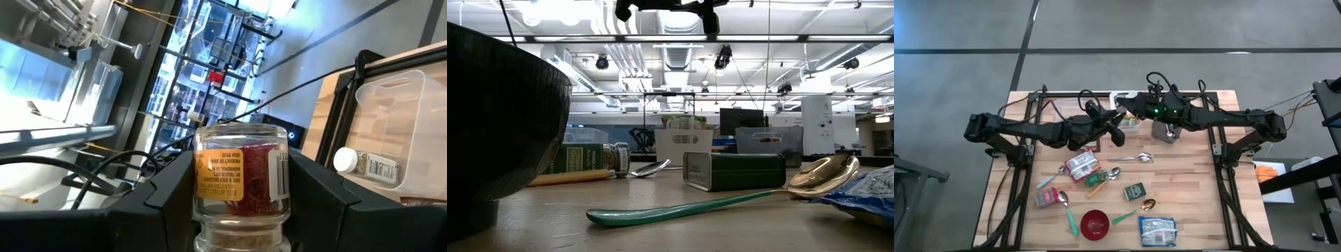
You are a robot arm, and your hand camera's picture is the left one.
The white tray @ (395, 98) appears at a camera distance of 0.42m.
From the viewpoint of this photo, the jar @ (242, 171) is 0.08m away.
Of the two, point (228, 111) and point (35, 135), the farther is point (228, 111).
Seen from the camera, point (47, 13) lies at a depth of 2.46m.
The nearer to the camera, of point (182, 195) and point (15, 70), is point (182, 195).
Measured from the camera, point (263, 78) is 3.47m away.
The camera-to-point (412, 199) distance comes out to 0.34m.
